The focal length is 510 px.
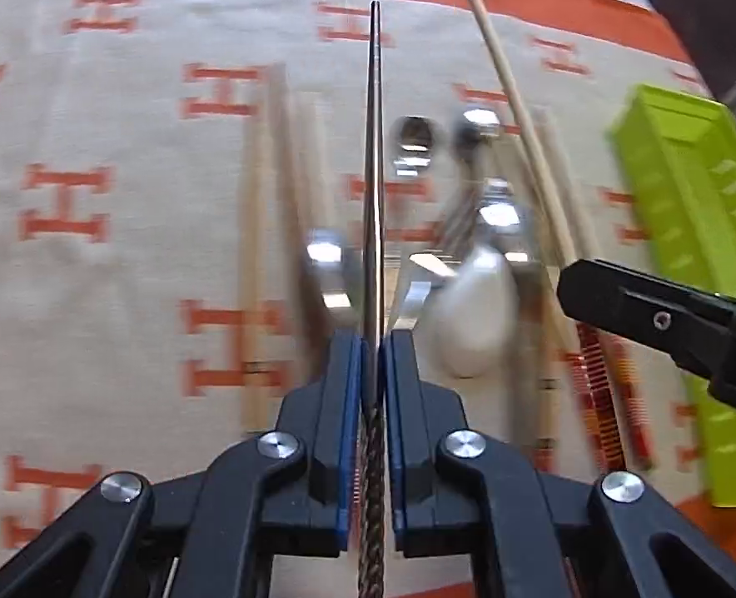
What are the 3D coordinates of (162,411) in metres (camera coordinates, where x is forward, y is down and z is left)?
(0.204, 0.050, 0.086)

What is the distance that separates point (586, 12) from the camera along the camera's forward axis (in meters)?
0.398

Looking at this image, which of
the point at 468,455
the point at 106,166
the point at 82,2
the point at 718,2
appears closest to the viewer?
the point at 468,455

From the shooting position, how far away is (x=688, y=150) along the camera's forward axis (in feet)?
1.160

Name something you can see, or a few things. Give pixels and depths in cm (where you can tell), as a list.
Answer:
- metal chopstick (375, 147)
- white ceramic spoon (470, 314): 23.9 cm

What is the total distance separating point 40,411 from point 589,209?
32.2 cm

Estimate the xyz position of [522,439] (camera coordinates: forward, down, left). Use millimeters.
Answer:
(236, 70, -74)

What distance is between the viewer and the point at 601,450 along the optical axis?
243 millimetres

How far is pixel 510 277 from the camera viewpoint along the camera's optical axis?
0.247 m

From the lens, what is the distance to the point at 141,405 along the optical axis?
20.2 centimetres

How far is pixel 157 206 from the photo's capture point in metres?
0.234

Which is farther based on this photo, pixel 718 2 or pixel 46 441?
pixel 718 2

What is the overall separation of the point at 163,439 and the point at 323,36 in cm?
25.7

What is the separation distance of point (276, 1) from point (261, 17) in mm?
22

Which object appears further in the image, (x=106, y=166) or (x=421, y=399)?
(x=106, y=166)

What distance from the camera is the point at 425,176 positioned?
278 millimetres

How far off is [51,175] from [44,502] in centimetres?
16.1

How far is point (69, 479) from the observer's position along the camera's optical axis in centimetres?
18.2
